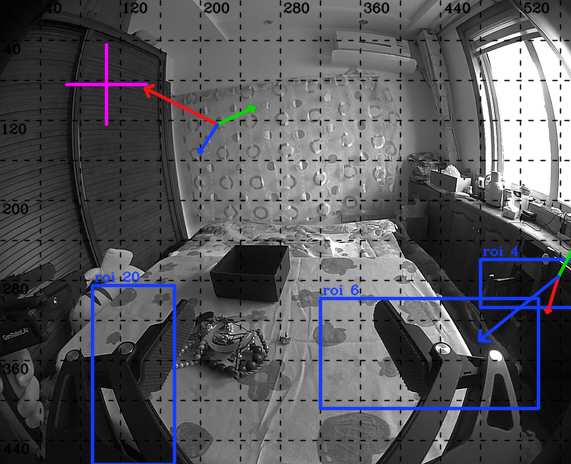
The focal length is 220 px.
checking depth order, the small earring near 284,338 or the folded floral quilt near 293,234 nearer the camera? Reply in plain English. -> The small earring is nearer the lens.
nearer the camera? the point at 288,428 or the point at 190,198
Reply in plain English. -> The point at 288,428.
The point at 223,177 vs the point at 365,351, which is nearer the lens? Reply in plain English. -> It looks like the point at 365,351 is nearer.
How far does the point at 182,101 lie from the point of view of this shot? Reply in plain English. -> 6.1 feet or so.
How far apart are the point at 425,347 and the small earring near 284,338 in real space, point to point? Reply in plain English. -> I get 0.9 feet.
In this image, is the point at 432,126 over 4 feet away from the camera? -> Yes.
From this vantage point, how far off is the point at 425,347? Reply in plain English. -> Roughly 0.2 feet.
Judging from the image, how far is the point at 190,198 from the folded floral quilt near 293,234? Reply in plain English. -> Best guess: 4.8 feet.
